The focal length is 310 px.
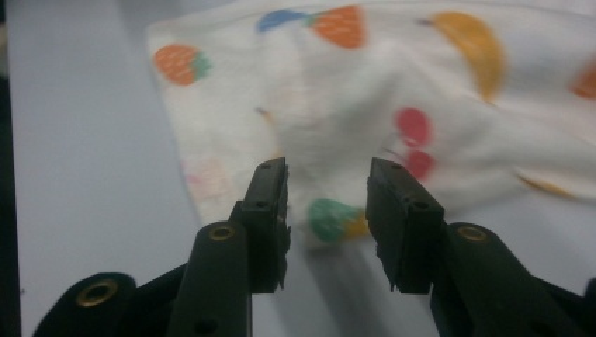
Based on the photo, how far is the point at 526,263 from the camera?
112 mm

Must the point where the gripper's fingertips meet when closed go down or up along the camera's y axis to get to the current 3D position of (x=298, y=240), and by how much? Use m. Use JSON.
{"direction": "down", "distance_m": 0.023}

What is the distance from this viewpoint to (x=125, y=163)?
0.500 feet

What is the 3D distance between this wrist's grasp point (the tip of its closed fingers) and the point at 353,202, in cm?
2.5

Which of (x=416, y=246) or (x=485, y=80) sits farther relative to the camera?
(x=485, y=80)

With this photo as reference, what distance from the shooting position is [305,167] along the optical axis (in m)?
0.139

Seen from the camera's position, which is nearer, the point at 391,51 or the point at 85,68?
the point at 391,51

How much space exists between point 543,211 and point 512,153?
2.7 centimetres

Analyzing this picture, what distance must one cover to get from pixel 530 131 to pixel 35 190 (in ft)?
0.780

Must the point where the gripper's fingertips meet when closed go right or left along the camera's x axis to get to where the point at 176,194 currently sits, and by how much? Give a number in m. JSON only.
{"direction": "left", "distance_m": 0.065}

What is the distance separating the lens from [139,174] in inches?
5.84

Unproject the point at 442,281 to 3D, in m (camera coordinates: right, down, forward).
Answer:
(0.032, 0.025, 0.068)

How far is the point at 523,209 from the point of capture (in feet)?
0.397

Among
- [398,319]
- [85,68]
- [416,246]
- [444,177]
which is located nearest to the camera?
[416,246]

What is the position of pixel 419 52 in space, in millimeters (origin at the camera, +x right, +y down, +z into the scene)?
(64, -60, 158)

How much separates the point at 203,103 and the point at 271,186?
9.8 centimetres

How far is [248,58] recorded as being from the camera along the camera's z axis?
17.5cm

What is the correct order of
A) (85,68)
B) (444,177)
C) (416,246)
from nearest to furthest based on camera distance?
1. (416,246)
2. (444,177)
3. (85,68)

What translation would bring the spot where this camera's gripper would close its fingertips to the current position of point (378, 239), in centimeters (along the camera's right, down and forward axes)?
(1.5, 1.4, -2.3)

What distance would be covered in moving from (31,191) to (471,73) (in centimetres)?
22.7

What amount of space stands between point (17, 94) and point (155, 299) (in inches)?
7.85

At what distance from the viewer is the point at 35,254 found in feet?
0.447

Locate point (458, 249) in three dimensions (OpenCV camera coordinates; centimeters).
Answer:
(3.4, 1.7, 6.4)

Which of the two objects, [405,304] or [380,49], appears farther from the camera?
[380,49]

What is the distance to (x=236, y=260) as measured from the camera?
6.1 cm

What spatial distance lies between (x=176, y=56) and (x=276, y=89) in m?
0.068

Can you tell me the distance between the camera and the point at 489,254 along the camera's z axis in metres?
0.062
